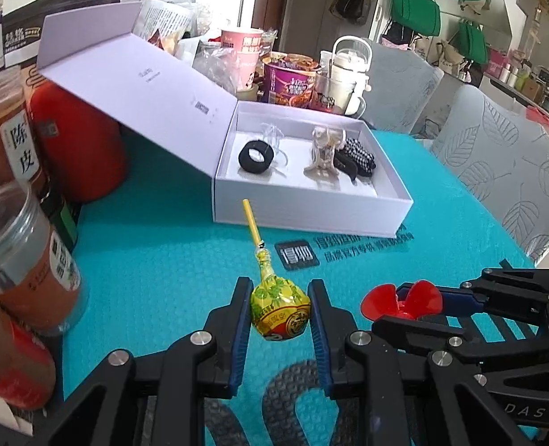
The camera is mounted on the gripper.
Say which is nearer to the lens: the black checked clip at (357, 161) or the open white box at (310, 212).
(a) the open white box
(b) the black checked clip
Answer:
(a)
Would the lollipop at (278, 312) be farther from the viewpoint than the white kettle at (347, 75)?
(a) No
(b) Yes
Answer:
(a)
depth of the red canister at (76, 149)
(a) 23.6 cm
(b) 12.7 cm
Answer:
(a)
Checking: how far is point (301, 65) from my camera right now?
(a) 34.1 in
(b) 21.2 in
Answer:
(b)
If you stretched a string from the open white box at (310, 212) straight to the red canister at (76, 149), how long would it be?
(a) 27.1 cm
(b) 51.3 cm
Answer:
(a)
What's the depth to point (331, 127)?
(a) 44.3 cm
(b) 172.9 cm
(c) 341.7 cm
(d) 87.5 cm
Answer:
(a)
